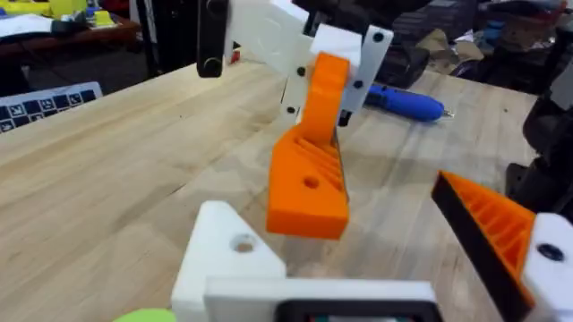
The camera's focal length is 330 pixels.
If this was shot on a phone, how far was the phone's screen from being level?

55 deg.

